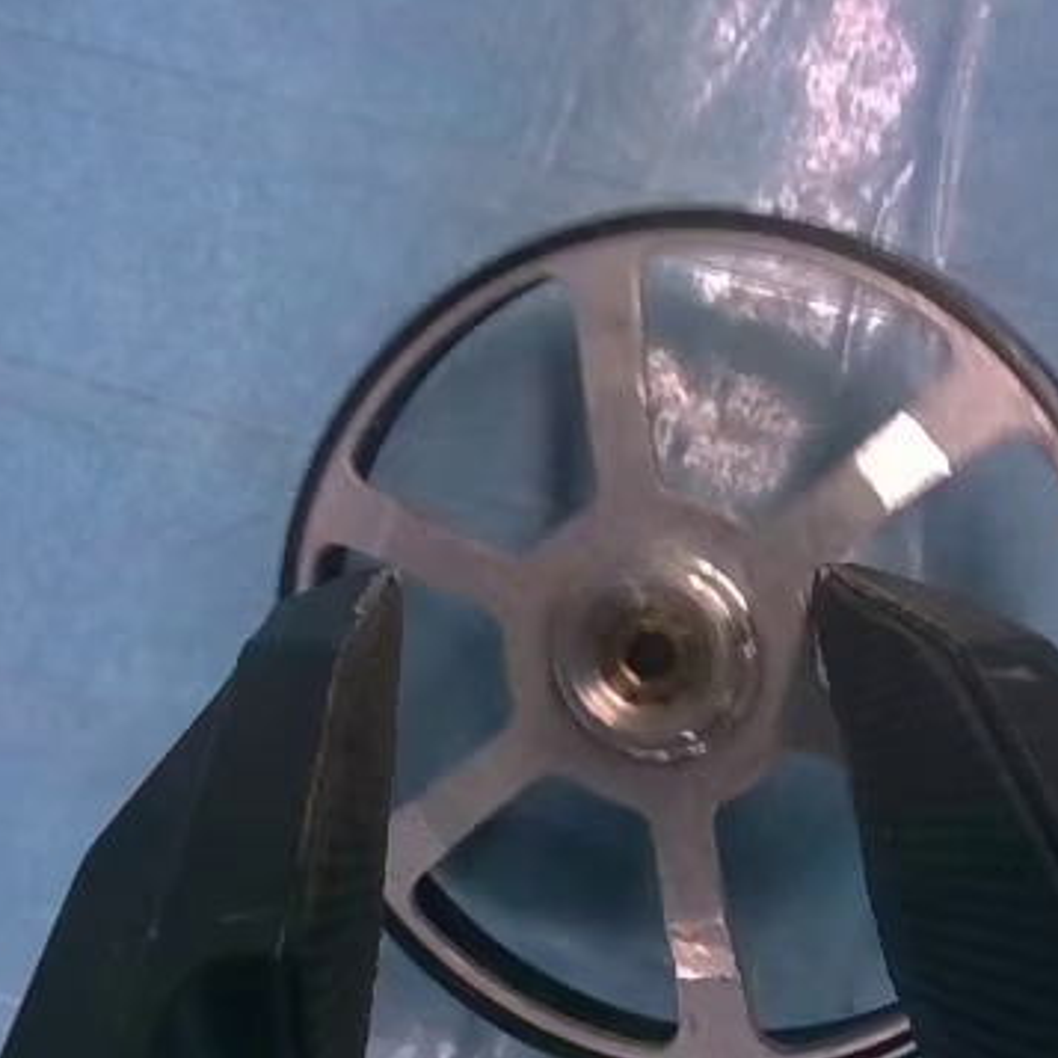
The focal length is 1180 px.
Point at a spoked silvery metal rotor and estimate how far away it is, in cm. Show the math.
Pixel: (662, 668)
Edges: (432, 970), (970, 299)
Size in pixels = sqrt((970 - 432)^2 + (970 - 299)^2) = 860 px
Actual size ≈ 8.8 cm
Distance = focal length * actual size / size in pixels = 1180 * 8.8 / 860 = 12.1 cm
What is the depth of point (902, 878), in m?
0.083
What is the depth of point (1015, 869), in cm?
6.8
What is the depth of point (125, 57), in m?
0.149
